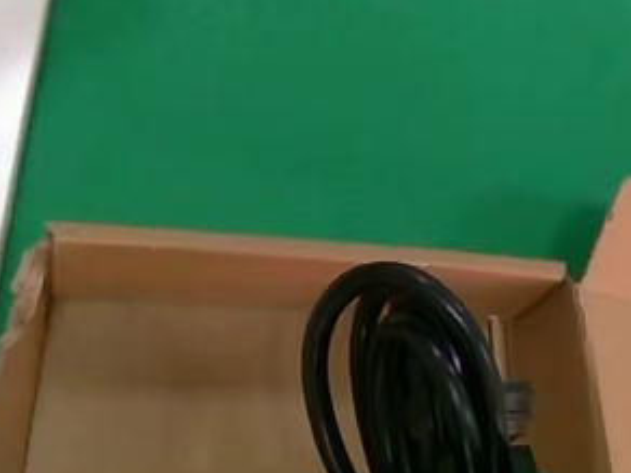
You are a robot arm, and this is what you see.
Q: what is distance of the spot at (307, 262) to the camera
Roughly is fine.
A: 28 centimeters
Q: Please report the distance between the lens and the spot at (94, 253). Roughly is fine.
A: 27 centimeters
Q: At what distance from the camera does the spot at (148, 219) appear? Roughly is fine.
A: 32 centimeters
